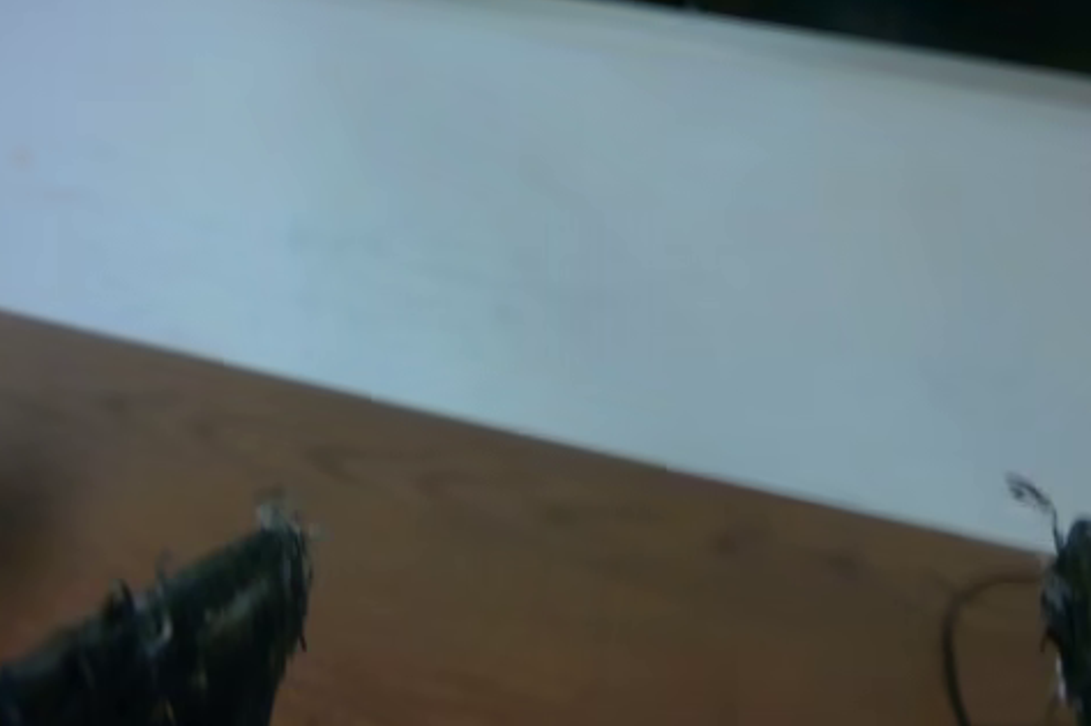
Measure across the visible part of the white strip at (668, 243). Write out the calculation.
True size ≈ 37.0 cm
Edge pixels: (633, 453), (707, 22)
Size in the image = √((707 − 633)² + (453 − 22)²) = 437 px
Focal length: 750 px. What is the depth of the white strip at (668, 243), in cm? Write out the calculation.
Depth = focal length × true size ÷ size in the image = 750 × 37.0 ÷ 437 = 63.5 cm
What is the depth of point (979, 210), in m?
0.562
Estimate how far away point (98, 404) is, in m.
0.627
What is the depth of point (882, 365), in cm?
61.6
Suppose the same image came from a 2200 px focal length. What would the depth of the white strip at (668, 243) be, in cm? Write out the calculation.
Depth = focal length × true size ÷ size in the image = 2200 × 37.0 ÷ 437 = 186.3 cm
